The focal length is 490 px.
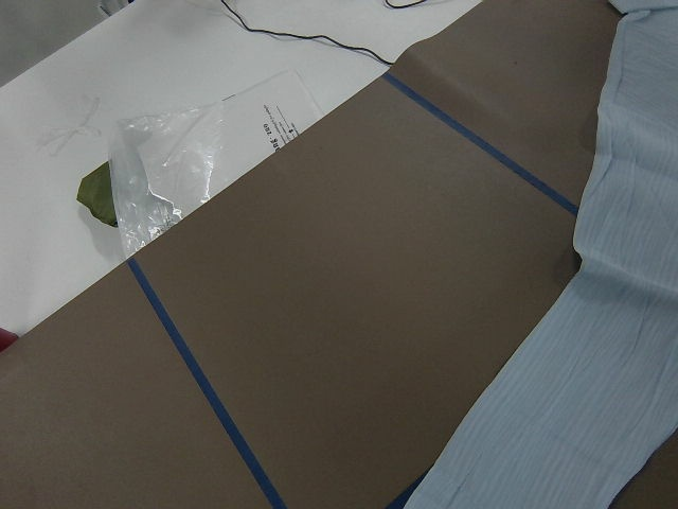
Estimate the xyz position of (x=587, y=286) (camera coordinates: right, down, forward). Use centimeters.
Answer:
(23.3, 2.8, 46.2)

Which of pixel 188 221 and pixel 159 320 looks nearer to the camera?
pixel 159 320

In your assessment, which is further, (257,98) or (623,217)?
(257,98)

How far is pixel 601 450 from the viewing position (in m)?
0.40

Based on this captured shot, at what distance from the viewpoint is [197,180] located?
759 mm

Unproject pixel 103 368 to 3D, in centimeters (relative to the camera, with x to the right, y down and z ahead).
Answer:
(-25.4, 11.9, 53.0)

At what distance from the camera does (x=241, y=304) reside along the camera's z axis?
1.748ft

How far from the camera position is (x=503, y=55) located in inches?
24.56

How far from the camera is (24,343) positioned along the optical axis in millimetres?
567

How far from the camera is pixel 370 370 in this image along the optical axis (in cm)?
46.9

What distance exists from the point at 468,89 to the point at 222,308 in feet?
1.29

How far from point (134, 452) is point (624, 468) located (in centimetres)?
43.6

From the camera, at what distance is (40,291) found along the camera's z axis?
72.8 cm

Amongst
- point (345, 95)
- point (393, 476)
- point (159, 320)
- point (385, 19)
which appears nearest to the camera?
point (393, 476)

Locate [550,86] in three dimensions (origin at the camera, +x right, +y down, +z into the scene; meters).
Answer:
(0.251, -0.203, 0.585)

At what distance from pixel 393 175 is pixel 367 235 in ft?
0.28

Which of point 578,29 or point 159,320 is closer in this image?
point 159,320

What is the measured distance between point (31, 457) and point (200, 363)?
19.5cm

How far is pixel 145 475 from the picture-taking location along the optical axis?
466 millimetres

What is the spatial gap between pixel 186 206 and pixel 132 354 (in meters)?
0.26

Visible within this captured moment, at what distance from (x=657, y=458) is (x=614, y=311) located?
0.412 feet

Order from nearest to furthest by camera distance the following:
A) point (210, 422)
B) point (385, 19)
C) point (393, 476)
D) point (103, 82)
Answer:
point (393, 476) → point (210, 422) → point (385, 19) → point (103, 82)

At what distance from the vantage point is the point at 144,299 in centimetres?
56.1
